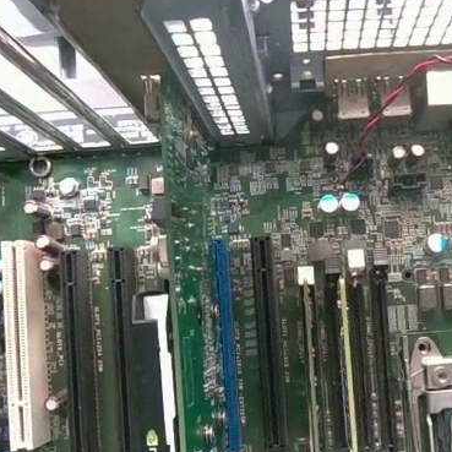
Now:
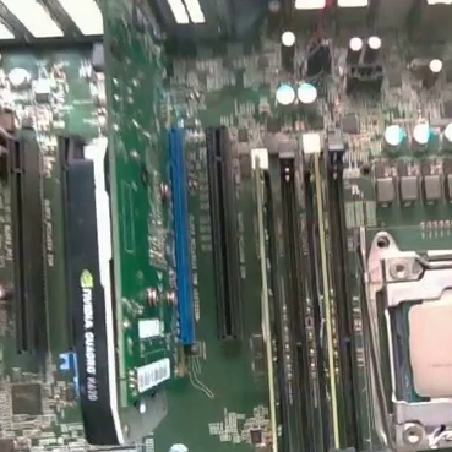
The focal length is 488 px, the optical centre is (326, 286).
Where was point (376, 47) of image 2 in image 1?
[419, 154]
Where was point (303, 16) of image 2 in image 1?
[345, 123]
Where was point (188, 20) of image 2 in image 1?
[232, 131]
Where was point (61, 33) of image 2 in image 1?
[108, 143]
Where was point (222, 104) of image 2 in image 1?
[265, 210]
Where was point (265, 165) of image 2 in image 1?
[311, 281]
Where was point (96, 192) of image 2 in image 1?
[160, 355]
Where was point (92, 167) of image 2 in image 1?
[156, 328]
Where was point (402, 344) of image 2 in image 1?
[444, 450]
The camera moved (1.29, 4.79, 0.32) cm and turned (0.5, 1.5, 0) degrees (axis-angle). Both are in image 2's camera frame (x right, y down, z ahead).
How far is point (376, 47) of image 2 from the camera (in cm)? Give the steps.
Match in image 1: (419, 154)
Lens distortion: small
Corrected for the turn = (419, 154) rotated by (-0.5, -1.5, 0) degrees = (406, 159)
Shift in y = 159 − 47 = 112 px
Pixels from centre = 159 − 286 = -127 px
Depth = (focal length × move down − pixels from centre × move ahead) ÷ shift = (488 × 4.79 − (-127) × 0.32) ÷ 112 = (2337.52 − (-40.64)) ÷ 112 = 2378.16 ÷ 112 = 21.2 cm
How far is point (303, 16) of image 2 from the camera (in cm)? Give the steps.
Match in image 1: (345, 123)
Lens distortion: small
Corrected for the turn = (345, 123) rotated by (-0.5, -1.5, 0) degrees = (332, 128)
Shift in y = 128 − 16 = 112 px
Pixels from centre = 128 − 286 = -158 px
Depth = (focal length × move down − pixels from centre × move ahead) ÷ shift = (488 × 4.79 − (-158) × 0.32) ÷ 112 = (2337.52 − (-50.56)) ÷ 112 = 2388.08 ÷ 112 = 21.3 cm
